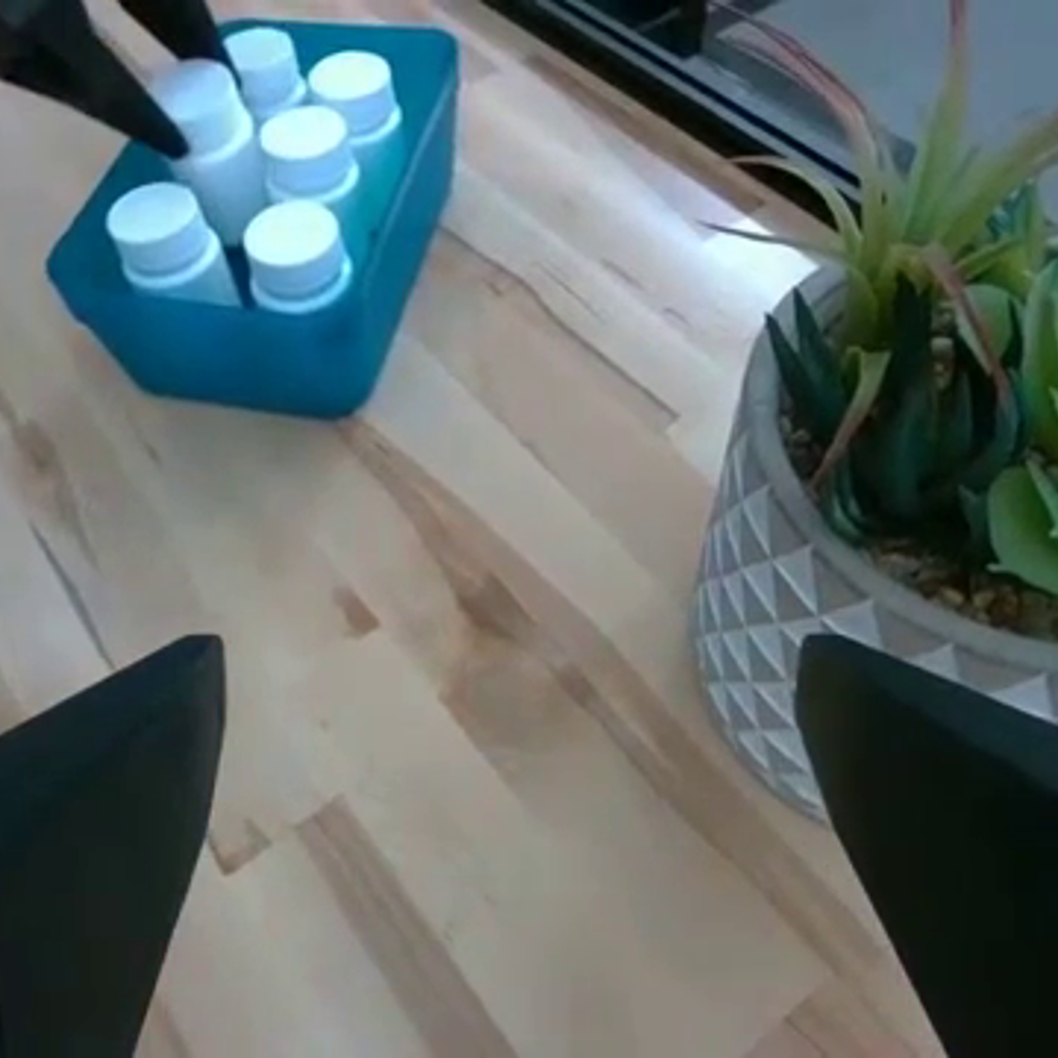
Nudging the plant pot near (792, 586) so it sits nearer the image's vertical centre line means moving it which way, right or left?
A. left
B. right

A. left

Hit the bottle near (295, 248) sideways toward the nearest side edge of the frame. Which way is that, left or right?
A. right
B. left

B. left

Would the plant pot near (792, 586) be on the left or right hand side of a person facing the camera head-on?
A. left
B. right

A. left

